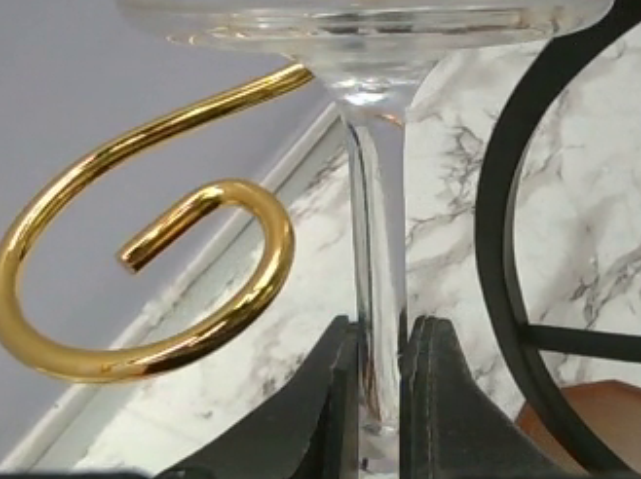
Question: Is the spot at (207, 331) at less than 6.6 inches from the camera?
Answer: yes

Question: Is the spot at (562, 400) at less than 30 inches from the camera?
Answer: yes

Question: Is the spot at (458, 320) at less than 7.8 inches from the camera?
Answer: no

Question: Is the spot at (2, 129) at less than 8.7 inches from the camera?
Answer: no

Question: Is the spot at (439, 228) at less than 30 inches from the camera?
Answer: yes

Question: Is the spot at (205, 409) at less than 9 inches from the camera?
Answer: no

